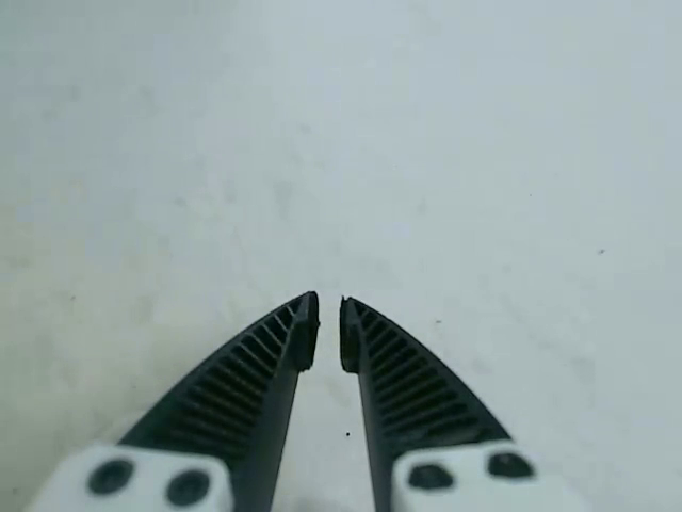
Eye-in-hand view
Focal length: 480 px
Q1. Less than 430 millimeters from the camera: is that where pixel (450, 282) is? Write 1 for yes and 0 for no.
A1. 1

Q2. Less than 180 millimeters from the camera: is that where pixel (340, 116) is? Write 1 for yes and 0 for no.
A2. 0

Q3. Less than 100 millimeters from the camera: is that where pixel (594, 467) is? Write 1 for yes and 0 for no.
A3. 0

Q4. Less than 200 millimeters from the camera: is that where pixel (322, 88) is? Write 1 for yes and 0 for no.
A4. 0

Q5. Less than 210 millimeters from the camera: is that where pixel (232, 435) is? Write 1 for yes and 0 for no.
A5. 1

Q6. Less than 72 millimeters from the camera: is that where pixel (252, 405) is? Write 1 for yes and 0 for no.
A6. 0

